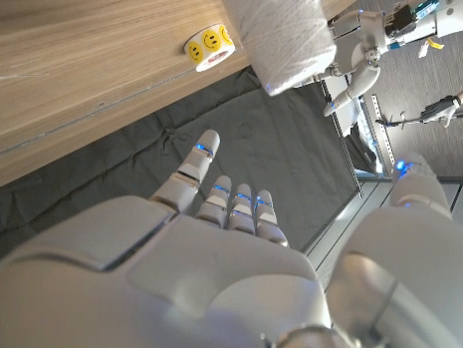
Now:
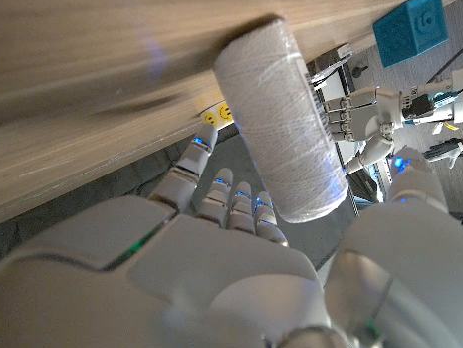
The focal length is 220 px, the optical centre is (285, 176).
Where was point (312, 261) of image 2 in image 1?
[312, 227]
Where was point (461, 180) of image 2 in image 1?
[459, 143]
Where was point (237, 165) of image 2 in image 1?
[232, 131]
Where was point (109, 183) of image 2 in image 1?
[102, 152]
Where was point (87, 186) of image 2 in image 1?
[80, 155]
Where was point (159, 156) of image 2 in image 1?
[151, 122]
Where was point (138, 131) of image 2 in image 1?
[114, 52]
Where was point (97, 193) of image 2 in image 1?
[91, 162]
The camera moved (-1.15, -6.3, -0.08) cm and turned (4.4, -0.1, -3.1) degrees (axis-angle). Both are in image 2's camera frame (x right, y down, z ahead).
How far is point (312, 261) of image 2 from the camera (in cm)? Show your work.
Match in image 1: (312, 227)
Lens distortion: small, but non-square pixels can throw off triangulation
Depth ≈ 113.5 cm
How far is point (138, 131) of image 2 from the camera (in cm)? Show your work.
Match in image 1: (114, 52)
Lens distortion: small, but non-square pixels can throw off triangulation
Depth ≈ 23.0 cm
